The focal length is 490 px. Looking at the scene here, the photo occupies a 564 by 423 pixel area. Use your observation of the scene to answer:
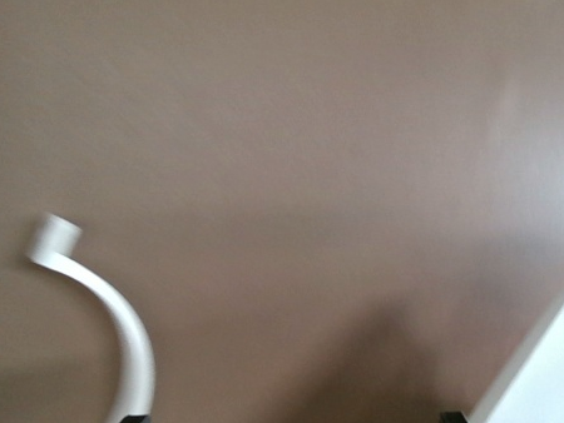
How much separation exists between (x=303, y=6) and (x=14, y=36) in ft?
0.610

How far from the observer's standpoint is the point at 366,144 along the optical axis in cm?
39.7

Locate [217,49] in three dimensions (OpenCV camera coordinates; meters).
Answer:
(-0.040, -0.103, 0.320)

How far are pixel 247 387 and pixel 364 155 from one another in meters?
0.202

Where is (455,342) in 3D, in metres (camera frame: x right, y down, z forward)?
(0.181, 0.137, 0.486)

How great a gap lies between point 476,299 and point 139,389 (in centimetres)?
36.2

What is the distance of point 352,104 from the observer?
0.386 m

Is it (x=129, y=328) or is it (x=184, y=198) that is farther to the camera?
(x=184, y=198)

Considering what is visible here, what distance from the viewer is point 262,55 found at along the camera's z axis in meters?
0.338

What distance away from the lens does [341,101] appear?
1.243ft

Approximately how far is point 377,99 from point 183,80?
0.545 ft

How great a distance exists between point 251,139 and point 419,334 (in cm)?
25.3

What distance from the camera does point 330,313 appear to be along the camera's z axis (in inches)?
15.26

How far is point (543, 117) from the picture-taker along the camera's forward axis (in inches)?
21.66

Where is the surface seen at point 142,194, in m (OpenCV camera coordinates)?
(-0.083, -0.010, 0.299)

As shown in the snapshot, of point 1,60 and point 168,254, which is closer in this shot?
point 1,60

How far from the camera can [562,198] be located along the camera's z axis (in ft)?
1.943

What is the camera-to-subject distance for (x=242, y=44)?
0.329m

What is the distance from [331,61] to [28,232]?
0.235 metres

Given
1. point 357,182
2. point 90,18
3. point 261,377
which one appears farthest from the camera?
point 357,182

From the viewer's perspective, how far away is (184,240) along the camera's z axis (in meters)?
0.316

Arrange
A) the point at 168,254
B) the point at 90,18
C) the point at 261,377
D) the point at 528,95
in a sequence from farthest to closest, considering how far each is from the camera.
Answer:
the point at 528,95 > the point at 261,377 > the point at 168,254 > the point at 90,18

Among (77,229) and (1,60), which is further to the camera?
(77,229)
